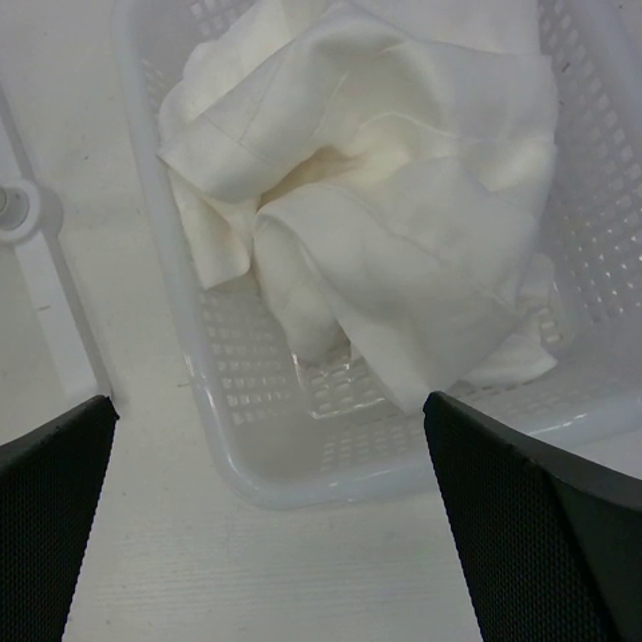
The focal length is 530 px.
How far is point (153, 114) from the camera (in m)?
0.320
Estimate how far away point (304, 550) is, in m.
0.361
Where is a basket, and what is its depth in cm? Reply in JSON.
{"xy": [300, 435], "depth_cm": 33.8}
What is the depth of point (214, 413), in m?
0.280
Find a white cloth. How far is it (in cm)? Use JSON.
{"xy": [357, 150], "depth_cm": 30.4}
